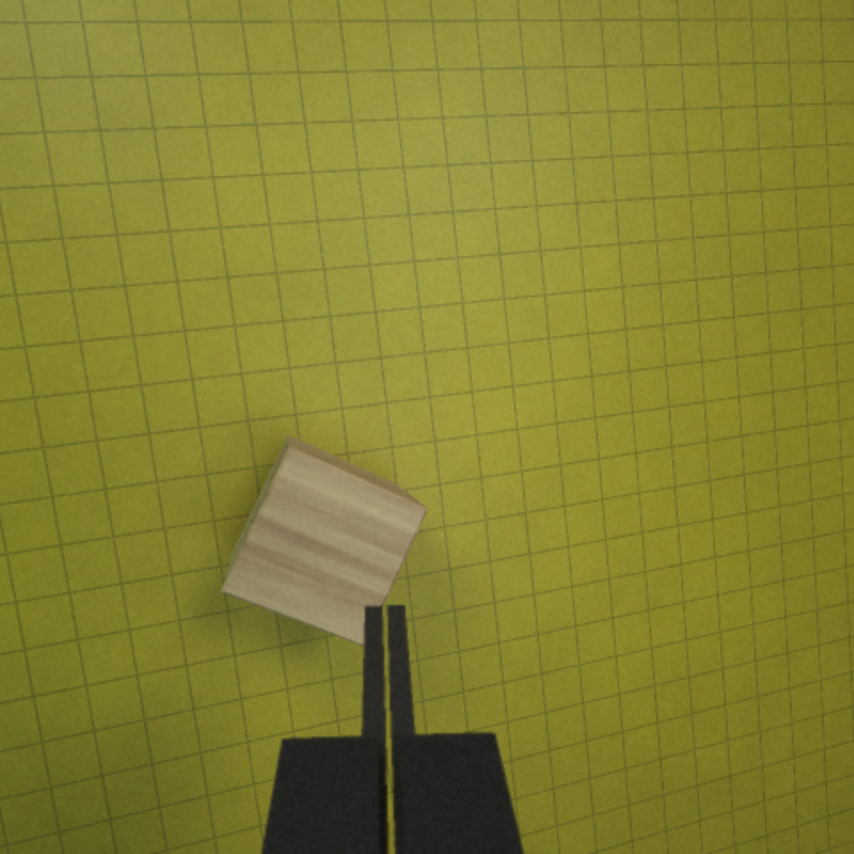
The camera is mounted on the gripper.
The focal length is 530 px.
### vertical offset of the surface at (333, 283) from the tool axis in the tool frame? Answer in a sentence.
For the arm to point straight at the surface at (333, 283), its up/down shift in the gripper's own frame is 5.8 cm up.

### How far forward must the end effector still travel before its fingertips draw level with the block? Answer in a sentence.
In the gripper's forward direction, the gap from the tips to the block measures 8.7 cm.

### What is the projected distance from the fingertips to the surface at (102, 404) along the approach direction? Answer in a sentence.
Measured along the approach axis, the fingertips are short of the surface at (102, 404) by 14.4 cm.

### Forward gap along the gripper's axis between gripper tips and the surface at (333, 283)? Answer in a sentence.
For the fingertips to be even with the surface at (333, 283), the arm must advance 17.8 cm.

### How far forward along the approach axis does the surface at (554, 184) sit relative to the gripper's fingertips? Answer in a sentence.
Along the gripper's pointing direction, the surface at (554, 184) lies ahead of the fingertips by 21.3 cm.

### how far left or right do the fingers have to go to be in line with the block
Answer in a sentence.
The left-right offset of the block with respect to the end effector is 2.3 cm left.

